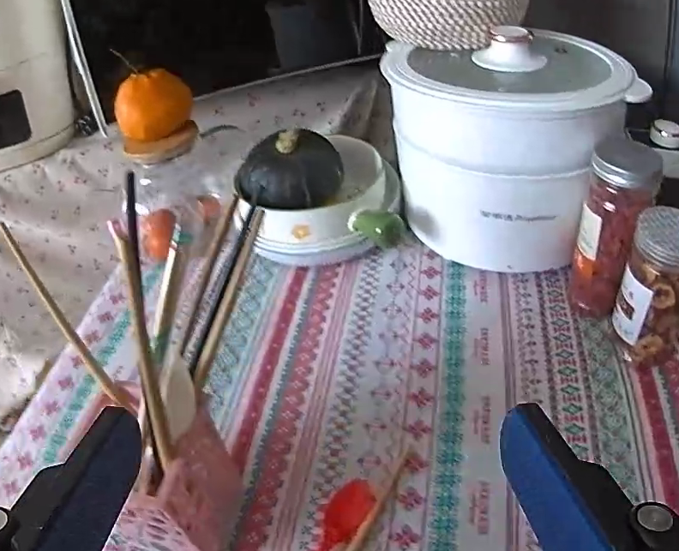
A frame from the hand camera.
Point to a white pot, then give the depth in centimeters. <509, 148>, 37 centimetres
